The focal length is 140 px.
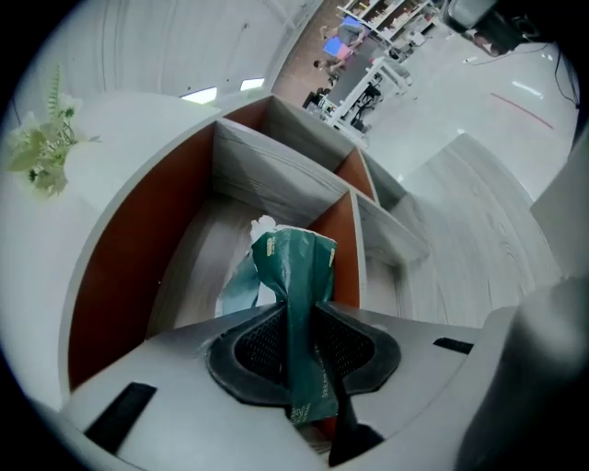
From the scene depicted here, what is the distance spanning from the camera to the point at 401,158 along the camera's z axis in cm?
142.3

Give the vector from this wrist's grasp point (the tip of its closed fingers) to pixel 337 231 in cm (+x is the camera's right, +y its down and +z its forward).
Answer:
(4.5, -5.7, 7.5)

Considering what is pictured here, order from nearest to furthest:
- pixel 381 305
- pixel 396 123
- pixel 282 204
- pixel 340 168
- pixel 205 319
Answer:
pixel 205 319 → pixel 282 204 → pixel 381 305 → pixel 340 168 → pixel 396 123

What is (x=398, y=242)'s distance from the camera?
0.287m

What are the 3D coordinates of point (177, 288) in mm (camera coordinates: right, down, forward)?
(-164, 74, 147)

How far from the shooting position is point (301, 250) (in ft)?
0.374

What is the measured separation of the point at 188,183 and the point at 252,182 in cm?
9.4

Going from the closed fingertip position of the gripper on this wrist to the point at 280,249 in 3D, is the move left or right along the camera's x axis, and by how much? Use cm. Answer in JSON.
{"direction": "left", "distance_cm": 2.3}

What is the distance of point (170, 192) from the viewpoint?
0.377 ft

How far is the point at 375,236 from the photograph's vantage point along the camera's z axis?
28.1 cm

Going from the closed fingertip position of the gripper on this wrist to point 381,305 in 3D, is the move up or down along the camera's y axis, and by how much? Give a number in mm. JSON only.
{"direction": "down", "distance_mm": 132}

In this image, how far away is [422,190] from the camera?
0.382m

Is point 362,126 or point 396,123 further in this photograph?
point 362,126

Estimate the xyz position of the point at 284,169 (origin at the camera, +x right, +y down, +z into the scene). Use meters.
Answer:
(-0.019, -0.090, 0.183)

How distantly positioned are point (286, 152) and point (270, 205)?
0.109 m

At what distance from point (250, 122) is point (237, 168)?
168mm

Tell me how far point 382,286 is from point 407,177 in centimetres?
44.9

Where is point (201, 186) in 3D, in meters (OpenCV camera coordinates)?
(-0.145, -0.072, 0.178)

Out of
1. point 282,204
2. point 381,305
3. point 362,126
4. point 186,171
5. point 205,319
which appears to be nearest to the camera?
point 186,171

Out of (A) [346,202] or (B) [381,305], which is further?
(B) [381,305]

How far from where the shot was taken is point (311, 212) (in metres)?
0.247

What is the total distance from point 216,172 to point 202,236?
105mm

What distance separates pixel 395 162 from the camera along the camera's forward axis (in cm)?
151.0

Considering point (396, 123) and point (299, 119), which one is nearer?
point (299, 119)

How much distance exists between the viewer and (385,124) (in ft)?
5.959

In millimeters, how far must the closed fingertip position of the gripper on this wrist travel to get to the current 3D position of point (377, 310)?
296

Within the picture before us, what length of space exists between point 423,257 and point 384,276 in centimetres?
13.8
